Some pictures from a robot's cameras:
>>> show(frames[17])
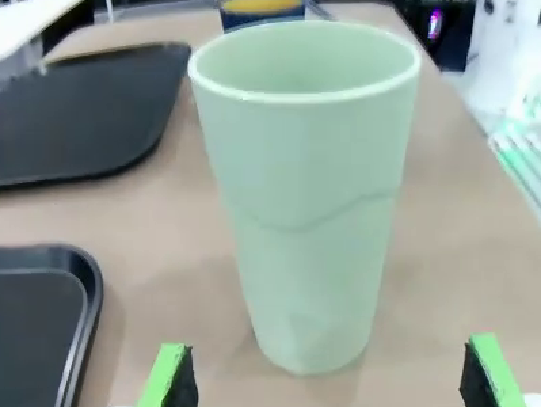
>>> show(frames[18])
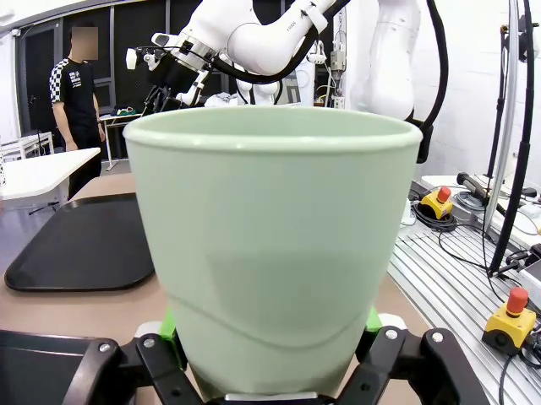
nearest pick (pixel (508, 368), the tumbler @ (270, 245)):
The tumbler @ (270, 245)
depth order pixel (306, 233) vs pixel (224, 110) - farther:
Pixel (224, 110)
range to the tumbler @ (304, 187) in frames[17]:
17 cm
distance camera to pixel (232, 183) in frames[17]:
18 cm
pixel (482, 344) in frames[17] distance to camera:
12 cm
